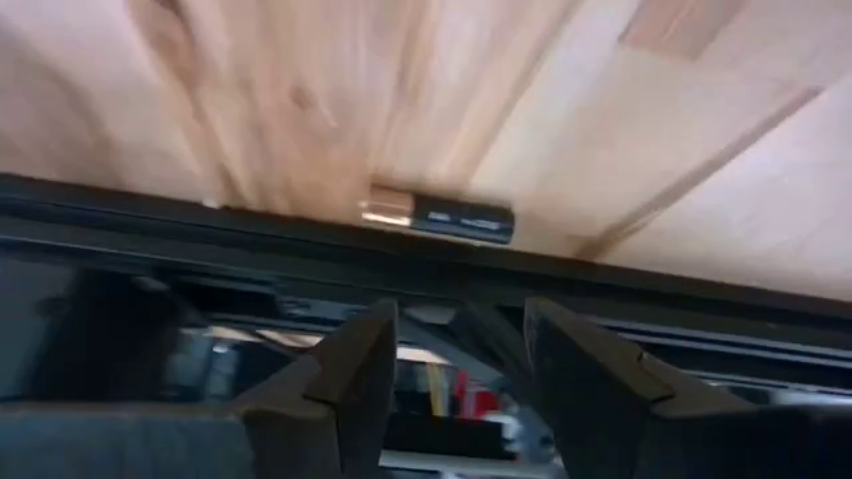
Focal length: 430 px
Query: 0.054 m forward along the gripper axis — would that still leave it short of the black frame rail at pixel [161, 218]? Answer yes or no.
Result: No
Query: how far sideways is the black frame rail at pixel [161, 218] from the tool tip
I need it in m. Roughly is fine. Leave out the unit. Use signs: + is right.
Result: -0.10
